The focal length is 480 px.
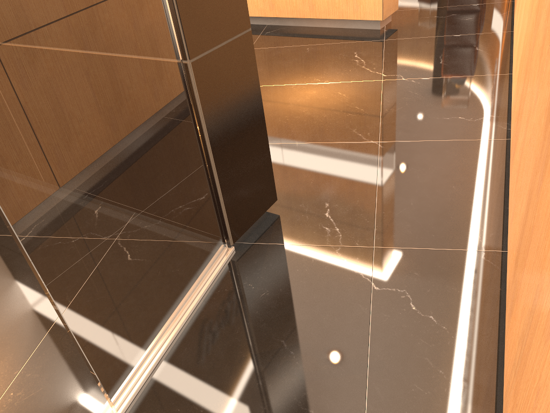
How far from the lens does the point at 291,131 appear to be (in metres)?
3.24

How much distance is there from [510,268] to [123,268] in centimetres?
135

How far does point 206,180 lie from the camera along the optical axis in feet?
6.58

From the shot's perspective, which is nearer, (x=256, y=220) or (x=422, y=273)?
(x=422, y=273)

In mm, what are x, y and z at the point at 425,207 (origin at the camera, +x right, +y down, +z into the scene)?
(749, 4, 2377)

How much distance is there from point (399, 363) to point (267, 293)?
620 millimetres

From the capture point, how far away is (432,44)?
4.27 m

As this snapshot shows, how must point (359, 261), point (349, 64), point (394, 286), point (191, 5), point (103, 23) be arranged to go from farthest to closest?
point (349, 64)
point (359, 261)
point (394, 286)
point (191, 5)
point (103, 23)

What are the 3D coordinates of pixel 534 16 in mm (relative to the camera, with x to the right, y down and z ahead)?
(1144, -836, 2097)

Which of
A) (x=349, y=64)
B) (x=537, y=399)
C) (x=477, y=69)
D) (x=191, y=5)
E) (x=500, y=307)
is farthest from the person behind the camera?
(x=349, y=64)

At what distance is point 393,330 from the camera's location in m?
1.79

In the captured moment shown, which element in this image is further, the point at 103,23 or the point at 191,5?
the point at 191,5

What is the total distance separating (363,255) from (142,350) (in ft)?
3.35

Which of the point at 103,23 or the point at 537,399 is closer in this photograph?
the point at 537,399

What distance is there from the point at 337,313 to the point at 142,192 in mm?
887

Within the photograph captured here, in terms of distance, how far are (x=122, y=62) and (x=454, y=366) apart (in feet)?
4.86

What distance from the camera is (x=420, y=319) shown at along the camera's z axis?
1.82 meters

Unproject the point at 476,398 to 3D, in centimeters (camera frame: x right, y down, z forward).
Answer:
(65, 62, 154)

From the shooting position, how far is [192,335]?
6.24 ft

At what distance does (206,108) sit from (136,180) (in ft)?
1.50

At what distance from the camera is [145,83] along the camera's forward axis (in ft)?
5.15

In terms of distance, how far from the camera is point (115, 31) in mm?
1417

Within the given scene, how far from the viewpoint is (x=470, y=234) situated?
217cm
